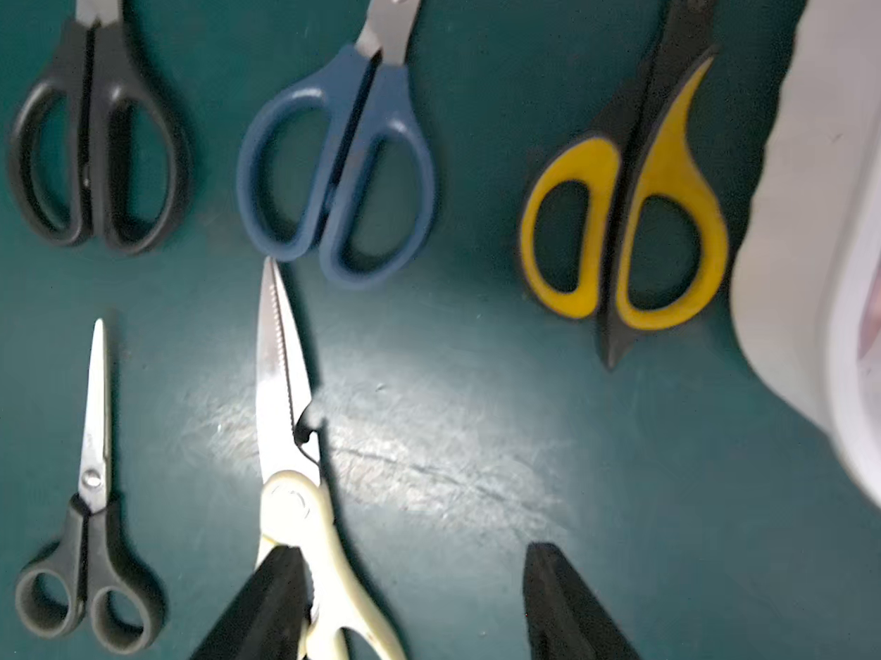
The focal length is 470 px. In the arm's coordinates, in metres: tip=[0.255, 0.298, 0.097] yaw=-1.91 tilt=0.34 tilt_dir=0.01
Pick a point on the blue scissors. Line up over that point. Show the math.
Blue scissors: pixel (355, 89)
Where the gripper would land: (435, 422)
Offset right in the image ≈ -0.028 m
Offset up in the image ≈ 0.110 m
Image right, in the arm's axes = (cos(yaw), sin(yaw)) = (cos(-1.91), sin(-1.91)) = (-0.333, -0.943)
Image up, in the arm's axes = (-sin(yaw), cos(yaw)) = (0.943, -0.333)
Move = offset right × image right + offset up × image up = -0.028 × (-0.333, -0.943) + 0.110 × (0.943, -0.333) = (0.113, -0.010) m
Goal = tip + move = (0.255, 0.298) + (0.113, -0.010) = (0.368, 0.288) m
Distance to move = √(0.113² + (-0.010)²) = 0.113 m
Already lined up (within 0.02 m)? 0.113 ≥ 0.02, so no
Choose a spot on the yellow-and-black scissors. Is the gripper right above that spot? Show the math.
Yellow-and-black scissors: pixel (628, 159)
Where the gripper would land: (435, 422)
Offset right in the image ≈ 0.061 m
Offset up in the image ≈ 0.088 m
Image right, in the arm's axes = (cos(yaw), sin(yaw)) = (cos(-1.91), sin(-1.91)) = (-0.333, -0.943)
Image up, in the arm's axes = (-sin(yaw), cos(yaw)) = (0.943, -0.333)
Move = offset right × image right + offset up × image up = 0.061 × (-0.333, -0.943) + 0.088 × (0.943, -0.333) = (0.063, -0.087) m
Goal = tip + move = (0.255, 0.298) + (0.063, -0.087) = (0.318, 0.211) m
Distance to move = √(0.063² + (-0.087)²) = 0.107 m
Lined up (within 0.02 m)? 0.107 ≥ 0.02, so no
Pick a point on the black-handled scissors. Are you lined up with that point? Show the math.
Black-handled scissors: pixel (93, 74)
Where the gripper would land: (435, 422)
Offset right in the image ≈ -0.124 m
Offset up in the image ≈ 0.118 m
Image right, in the arm's axes = (cos(yaw), sin(yaw)) = (cos(-1.91), sin(-1.91)) = (-0.333, -0.943)
Image up, in the arm's axes = (-sin(yaw), cos(yaw)) = (0.943, -0.333)
Move = offset right × image right + offset up × image up = -0.124 × (-0.333, -0.943) + 0.118 × (0.943, -0.333) = (0.153, 0.078) m
Goal = tip + move = (0.255, 0.298) + (0.153, 0.078) = (0.408, 0.376) m
Distance to move = √(0.153² + 0.078²) = 0.172 m
Lined up (within 0.02 m)? 0.172 ≥ 0.02, so no
